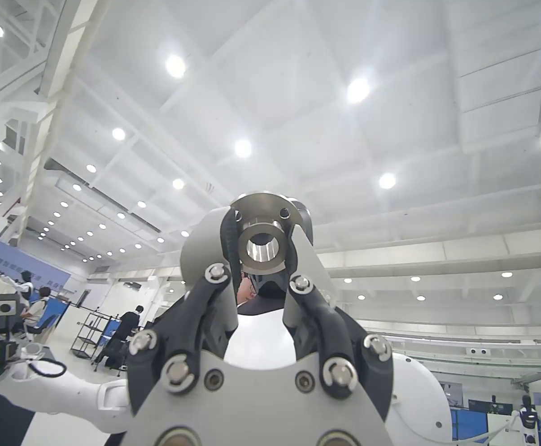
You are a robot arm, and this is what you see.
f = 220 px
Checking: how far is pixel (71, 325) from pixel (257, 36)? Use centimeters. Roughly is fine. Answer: 862 cm
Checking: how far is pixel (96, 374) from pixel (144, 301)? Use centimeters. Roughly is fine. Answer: 326 cm
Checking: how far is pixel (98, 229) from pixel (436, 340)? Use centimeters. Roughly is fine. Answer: 1312 cm
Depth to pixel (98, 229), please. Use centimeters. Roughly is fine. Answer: 786 cm
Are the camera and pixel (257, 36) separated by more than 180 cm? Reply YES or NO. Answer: YES
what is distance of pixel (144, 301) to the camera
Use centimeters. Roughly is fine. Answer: 743 cm
